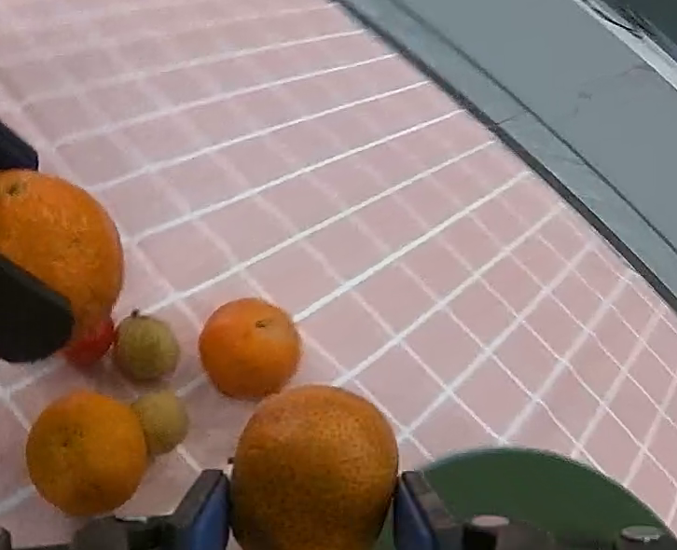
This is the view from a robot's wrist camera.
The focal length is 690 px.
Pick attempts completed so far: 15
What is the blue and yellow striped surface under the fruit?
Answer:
It's pink with white grid lines, not blue and yellow striped.
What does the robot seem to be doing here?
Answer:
It seems to be picking up orange fruit with its gripper.
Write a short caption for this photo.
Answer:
Gripper holding an orange fruit above a checked cloth
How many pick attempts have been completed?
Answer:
15 pick attempts have been completed so far.
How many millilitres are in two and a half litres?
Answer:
2,500 millilitres
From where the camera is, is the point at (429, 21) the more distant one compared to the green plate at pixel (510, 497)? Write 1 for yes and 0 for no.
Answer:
1
